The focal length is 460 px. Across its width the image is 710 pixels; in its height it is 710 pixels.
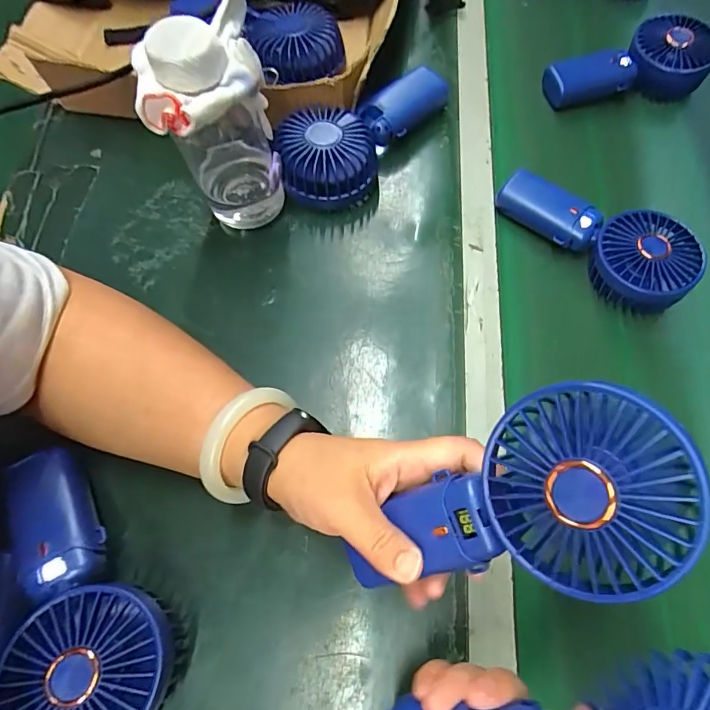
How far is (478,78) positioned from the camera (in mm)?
572

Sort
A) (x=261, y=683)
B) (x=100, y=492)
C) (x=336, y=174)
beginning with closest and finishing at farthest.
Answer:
(x=261, y=683) → (x=100, y=492) → (x=336, y=174)

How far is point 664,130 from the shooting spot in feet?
1.500

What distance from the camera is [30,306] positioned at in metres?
0.298

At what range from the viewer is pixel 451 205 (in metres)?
0.410

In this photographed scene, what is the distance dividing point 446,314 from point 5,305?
279 mm

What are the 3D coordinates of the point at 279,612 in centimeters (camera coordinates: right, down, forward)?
(-4.6, 17.0, 30.7)

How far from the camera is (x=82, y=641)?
10.95 inches

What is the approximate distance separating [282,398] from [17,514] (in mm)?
184

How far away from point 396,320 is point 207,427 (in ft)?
0.556

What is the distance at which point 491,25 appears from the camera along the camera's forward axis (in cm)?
56.8

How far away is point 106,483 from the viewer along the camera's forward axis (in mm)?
353

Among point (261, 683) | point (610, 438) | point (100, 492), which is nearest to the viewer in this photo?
point (610, 438)

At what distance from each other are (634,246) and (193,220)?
38.2 cm

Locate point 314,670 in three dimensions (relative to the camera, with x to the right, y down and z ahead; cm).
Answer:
(-2.3, 20.0, 29.1)

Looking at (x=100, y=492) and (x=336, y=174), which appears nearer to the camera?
(x=100, y=492)

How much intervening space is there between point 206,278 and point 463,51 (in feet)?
1.409

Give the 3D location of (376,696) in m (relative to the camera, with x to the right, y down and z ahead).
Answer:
(0.015, 0.213, 0.280)

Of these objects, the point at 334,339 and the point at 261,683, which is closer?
the point at 261,683

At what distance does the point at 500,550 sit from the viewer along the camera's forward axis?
0.687ft

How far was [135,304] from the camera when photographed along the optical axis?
347mm

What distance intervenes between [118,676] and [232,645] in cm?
6.2

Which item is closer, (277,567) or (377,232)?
(277,567)
